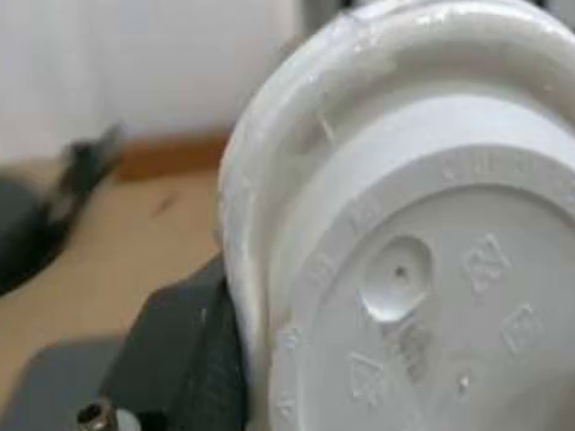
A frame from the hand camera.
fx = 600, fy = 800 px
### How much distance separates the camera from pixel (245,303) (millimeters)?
approximately 110 mm

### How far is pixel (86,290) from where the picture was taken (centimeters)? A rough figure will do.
approximately 42 cm

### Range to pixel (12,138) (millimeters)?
approximately 581 mm

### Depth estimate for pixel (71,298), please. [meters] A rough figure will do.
approximately 0.41 m

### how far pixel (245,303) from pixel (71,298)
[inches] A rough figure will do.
approximately 13 in

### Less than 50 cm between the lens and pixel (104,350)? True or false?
true

